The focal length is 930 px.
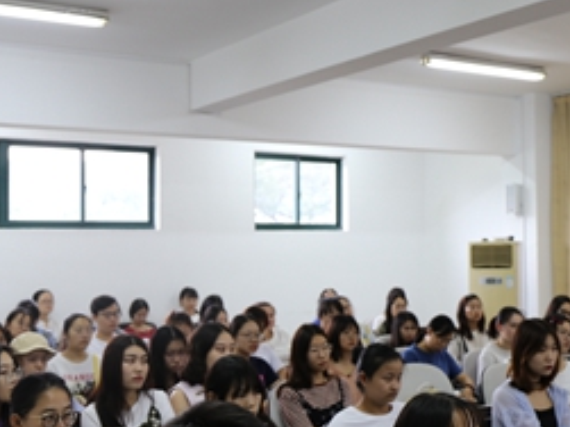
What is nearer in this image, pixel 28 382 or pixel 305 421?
pixel 28 382

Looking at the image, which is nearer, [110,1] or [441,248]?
[110,1]

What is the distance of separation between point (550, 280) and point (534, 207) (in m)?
0.76

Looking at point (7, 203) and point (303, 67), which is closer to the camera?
point (303, 67)

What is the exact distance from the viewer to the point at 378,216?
36.0ft

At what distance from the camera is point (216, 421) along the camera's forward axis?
1.86m

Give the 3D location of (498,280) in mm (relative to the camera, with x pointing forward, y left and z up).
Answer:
(9126, -2130, -672)

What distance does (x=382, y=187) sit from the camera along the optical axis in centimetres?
1103

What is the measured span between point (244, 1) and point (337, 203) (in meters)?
5.29

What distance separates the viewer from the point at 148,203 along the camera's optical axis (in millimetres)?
9997

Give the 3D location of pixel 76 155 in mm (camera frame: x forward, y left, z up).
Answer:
(9698, 2023, 568)

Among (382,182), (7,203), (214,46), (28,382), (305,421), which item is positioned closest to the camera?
(28,382)

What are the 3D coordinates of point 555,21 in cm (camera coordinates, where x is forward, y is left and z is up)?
(620, -184, 132)

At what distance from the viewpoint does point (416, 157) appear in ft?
36.8

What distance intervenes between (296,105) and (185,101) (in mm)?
1013

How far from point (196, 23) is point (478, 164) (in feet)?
15.7

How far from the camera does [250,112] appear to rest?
788 centimetres

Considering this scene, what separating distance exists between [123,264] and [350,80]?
9.99ft

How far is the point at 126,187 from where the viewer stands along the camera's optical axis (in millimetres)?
9917

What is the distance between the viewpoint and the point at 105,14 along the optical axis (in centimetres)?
625

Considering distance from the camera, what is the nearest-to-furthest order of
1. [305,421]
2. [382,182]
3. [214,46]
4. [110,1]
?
[305,421] < [110,1] < [214,46] < [382,182]

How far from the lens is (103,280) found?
958cm

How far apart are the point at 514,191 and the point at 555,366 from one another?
18.0 feet
